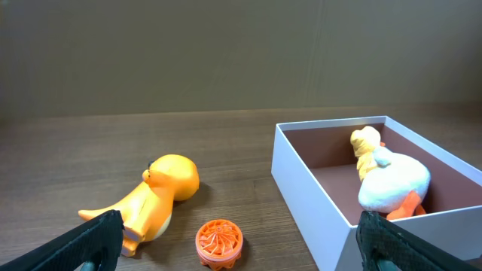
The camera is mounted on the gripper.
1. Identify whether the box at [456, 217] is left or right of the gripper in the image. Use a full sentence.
To grasp the box at [456, 217], the jaws have to slide right.
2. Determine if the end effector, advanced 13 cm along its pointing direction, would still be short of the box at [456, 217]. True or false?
False.
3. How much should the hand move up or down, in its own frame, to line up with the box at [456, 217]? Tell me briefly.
It's 9.4 cm down in the gripper's frame.
